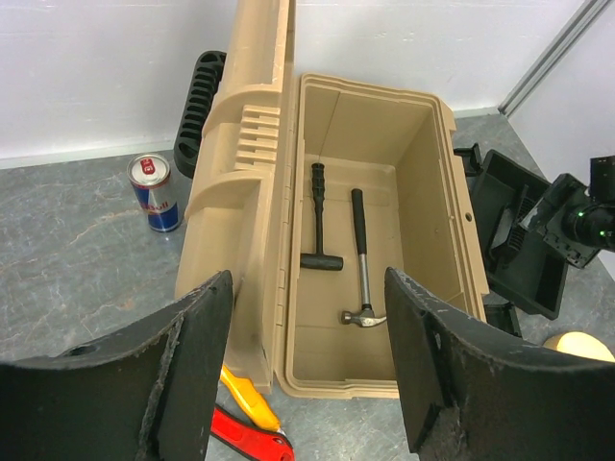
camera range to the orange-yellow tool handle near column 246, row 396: 19.0 inches
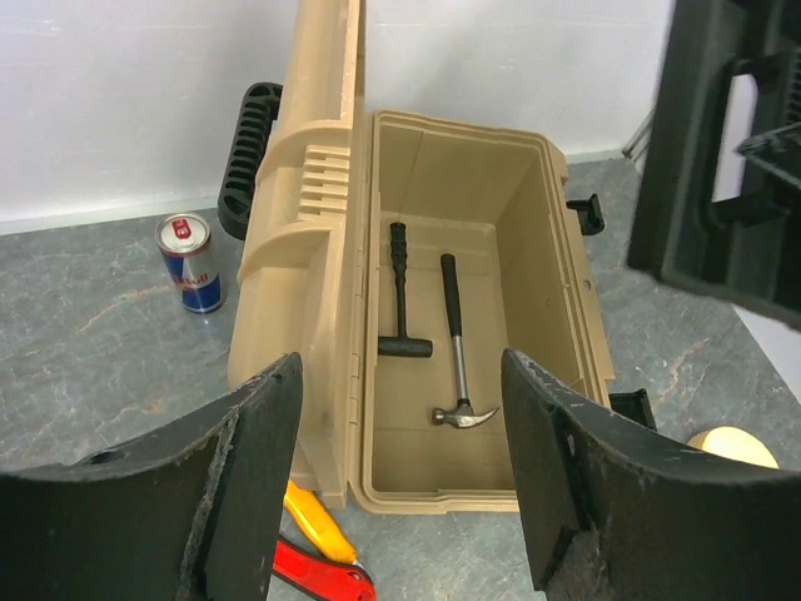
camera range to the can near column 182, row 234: 19.4 inches
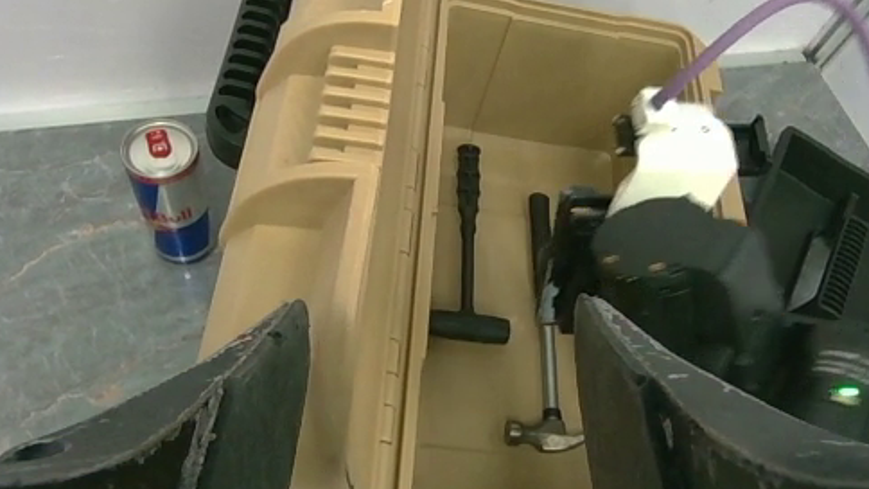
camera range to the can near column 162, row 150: 19.6 inches
